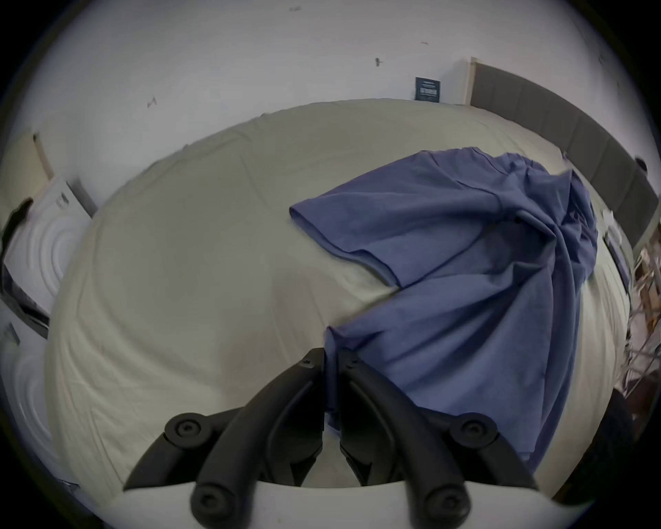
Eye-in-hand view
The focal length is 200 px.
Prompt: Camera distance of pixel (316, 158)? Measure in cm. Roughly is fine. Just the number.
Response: 24

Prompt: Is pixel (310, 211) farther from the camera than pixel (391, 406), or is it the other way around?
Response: pixel (310, 211)

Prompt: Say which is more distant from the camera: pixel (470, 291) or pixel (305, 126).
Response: pixel (305, 126)

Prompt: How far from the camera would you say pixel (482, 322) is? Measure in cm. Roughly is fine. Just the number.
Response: 12

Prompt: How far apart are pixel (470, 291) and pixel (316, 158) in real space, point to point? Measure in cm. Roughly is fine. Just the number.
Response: 24

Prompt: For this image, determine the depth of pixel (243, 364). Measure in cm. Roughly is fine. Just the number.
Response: 10

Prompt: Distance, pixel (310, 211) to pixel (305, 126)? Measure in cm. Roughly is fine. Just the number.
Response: 32

